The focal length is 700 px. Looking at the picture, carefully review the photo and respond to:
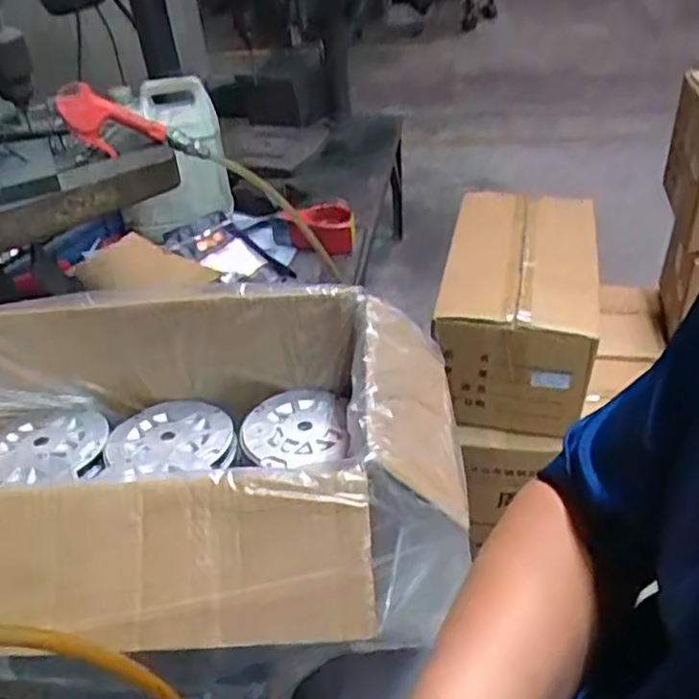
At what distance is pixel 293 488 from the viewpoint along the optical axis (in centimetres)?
53.6

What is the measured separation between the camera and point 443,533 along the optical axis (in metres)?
0.583

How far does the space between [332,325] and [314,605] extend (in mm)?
298

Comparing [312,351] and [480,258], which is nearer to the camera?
[312,351]

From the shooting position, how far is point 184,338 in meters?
0.710

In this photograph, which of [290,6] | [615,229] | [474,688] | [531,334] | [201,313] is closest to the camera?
[474,688]

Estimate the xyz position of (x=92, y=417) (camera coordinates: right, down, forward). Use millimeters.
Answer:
(-286, 75, 781)

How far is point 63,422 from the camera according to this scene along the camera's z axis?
2.556 feet

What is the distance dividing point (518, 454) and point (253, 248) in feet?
1.797

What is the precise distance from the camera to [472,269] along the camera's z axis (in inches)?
44.94

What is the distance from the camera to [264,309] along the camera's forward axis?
28.57 inches

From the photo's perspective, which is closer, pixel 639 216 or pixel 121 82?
pixel 121 82

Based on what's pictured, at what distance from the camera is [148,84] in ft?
3.527

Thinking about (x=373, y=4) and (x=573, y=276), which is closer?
(x=573, y=276)

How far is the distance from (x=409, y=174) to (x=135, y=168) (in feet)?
7.107

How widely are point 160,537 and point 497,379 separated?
678mm

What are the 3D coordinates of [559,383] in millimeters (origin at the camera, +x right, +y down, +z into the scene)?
(317, 51, 1060)

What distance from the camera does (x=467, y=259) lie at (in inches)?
45.50

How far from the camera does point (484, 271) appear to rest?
1.147 meters

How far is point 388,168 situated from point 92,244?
40.44 inches

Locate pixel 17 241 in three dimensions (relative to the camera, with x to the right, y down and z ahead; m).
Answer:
(-0.361, -0.118, 0.765)

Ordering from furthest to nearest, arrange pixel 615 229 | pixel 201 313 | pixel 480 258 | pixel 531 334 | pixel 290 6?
1. pixel 615 229
2. pixel 290 6
3. pixel 480 258
4. pixel 531 334
5. pixel 201 313

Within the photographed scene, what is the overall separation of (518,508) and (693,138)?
91.3 centimetres
